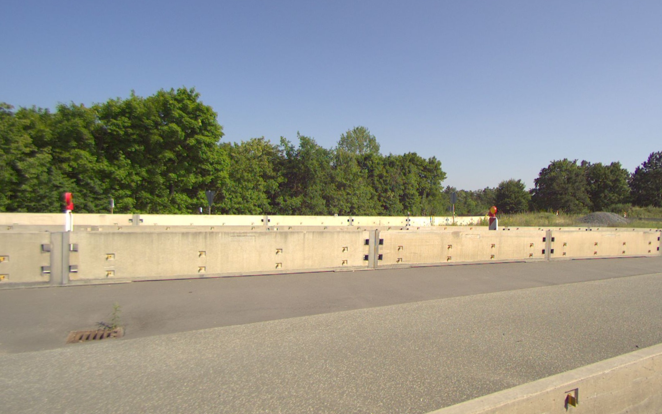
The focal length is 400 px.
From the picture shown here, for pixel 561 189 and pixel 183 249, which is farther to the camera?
pixel 561 189

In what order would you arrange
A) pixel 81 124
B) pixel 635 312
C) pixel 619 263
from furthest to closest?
pixel 81 124 → pixel 619 263 → pixel 635 312

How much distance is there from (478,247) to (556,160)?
78.6 meters

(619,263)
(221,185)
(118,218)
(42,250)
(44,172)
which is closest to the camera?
(42,250)

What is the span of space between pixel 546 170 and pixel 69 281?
81170 mm

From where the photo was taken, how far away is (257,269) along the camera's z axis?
8.21 metres

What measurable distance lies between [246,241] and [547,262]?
25.4 feet

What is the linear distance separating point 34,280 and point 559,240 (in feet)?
41.8

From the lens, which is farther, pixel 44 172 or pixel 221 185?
pixel 221 185

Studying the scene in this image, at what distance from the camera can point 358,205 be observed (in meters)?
39.4

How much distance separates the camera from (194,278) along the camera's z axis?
7523mm

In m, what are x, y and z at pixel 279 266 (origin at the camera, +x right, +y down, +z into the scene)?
(-1.06, 1.18, 8.48)

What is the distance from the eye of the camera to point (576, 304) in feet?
20.0

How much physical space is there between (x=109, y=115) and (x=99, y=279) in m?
21.6

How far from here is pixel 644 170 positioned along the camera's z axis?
70305 millimetres

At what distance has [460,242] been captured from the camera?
10.3 metres

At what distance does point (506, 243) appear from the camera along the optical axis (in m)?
11.0

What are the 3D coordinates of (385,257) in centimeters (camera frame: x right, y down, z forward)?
(130, 114, 946)

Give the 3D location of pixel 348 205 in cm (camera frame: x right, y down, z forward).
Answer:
(169, -17, 3909)

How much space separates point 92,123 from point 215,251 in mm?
23172

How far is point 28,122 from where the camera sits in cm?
2699

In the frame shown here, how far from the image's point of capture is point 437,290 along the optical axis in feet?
23.1

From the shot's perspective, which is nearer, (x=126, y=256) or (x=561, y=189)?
(x=126, y=256)
